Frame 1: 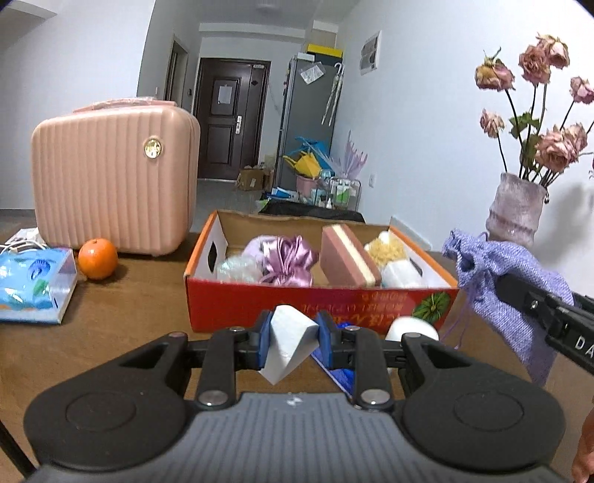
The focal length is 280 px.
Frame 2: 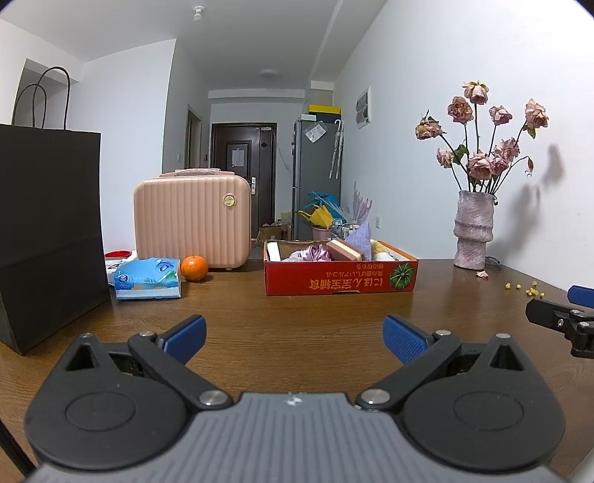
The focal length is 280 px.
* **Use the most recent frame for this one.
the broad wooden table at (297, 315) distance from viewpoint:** 460 mm
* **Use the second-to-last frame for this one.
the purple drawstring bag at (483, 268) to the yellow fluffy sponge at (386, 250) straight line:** 211 mm
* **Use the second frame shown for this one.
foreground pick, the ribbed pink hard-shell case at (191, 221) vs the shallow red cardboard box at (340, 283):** the shallow red cardboard box
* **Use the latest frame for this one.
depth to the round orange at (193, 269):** 595 mm
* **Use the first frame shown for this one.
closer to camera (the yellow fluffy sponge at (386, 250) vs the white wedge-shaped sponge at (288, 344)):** the white wedge-shaped sponge
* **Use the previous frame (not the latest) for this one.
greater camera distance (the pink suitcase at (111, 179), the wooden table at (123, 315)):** the pink suitcase
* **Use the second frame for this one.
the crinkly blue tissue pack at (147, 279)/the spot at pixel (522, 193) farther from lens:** the spot at pixel (522, 193)
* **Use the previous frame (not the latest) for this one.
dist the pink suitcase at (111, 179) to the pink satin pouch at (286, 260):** 287 mm
